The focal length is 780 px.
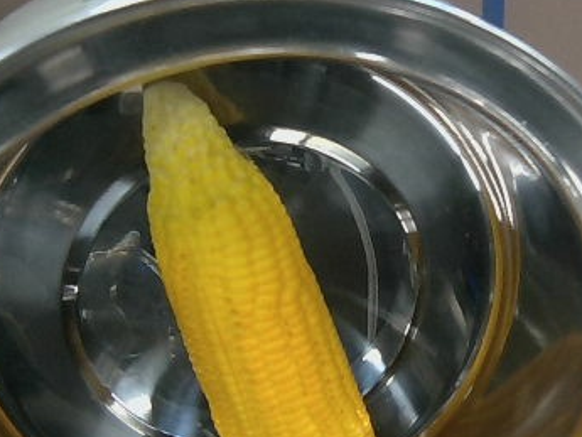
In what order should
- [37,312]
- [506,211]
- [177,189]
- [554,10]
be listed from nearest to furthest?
[177,189]
[506,211]
[37,312]
[554,10]

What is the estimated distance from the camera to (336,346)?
0.27 meters

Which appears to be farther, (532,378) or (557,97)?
(532,378)

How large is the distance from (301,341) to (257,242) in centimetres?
3.7

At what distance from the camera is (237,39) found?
0.18 metres

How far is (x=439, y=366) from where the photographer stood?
1.015ft

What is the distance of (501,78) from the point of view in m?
0.19

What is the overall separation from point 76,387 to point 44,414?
0.01 metres

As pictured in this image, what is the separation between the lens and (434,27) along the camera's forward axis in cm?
17.8

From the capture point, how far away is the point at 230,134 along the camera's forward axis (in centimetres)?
26.9

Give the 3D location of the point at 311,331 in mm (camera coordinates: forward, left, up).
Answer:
(256, -7, -37)

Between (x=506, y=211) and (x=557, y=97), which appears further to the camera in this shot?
(x=506, y=211)

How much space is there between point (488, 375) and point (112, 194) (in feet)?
0.51

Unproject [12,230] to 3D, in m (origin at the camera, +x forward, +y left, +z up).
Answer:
(0.271, 0.091, -0.004)

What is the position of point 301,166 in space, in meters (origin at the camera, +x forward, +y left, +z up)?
(0.283, -0.004, 0.019)

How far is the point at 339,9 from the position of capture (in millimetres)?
174

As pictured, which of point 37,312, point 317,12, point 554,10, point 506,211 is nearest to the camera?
point 317,12

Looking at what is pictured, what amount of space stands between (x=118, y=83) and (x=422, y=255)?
155mm

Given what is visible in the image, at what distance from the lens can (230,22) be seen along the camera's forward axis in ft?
0.57

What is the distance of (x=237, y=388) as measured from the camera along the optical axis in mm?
255

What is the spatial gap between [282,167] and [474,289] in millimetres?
86

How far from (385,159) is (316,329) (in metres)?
0.07

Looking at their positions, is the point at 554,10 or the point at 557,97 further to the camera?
the point at 554,10
